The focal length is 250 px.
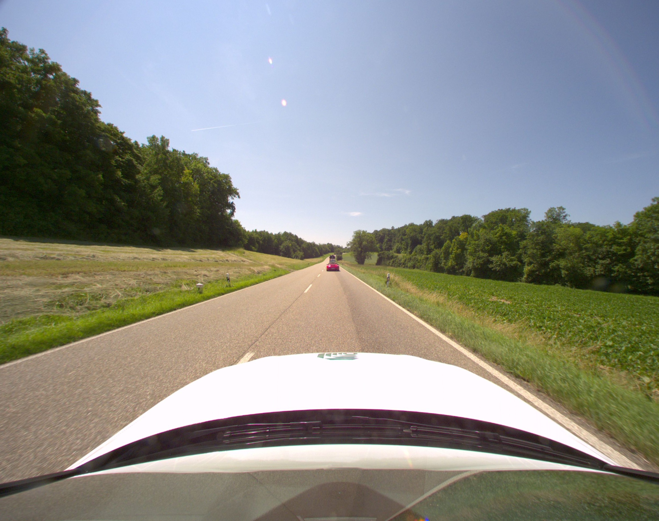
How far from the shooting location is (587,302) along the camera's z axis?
92.6 ft

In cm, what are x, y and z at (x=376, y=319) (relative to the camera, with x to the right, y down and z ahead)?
(110, 153, 636)

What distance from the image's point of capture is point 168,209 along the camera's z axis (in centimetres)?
4183

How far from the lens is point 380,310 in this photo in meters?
7.39

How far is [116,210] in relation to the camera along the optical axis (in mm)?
32110

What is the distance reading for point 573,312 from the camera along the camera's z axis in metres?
21.0

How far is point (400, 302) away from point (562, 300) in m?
30.5

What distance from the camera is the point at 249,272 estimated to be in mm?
24059

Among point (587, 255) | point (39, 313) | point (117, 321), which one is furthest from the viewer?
point (587, 255)

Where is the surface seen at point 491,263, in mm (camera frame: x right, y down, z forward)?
(46080, 1359, 72195)

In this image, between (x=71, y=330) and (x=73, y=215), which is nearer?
(x=71, y=330)

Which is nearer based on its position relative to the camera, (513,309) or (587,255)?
(513,309)

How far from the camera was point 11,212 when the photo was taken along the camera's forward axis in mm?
19255

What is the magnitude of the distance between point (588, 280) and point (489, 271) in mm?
22026

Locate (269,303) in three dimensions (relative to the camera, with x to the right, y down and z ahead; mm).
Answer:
(-2383, 1611, 9127)

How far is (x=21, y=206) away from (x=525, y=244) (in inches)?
3442

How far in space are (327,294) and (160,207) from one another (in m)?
37.1

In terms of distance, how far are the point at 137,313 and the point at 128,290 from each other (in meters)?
4.50

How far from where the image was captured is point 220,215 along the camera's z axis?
7039cm

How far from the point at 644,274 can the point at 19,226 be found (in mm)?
83858

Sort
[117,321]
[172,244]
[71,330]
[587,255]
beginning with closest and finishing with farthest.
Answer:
[71,330] → [117,321] → [172,244] → [587,255]

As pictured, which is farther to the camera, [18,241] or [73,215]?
[73,215]

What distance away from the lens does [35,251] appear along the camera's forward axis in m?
14.2
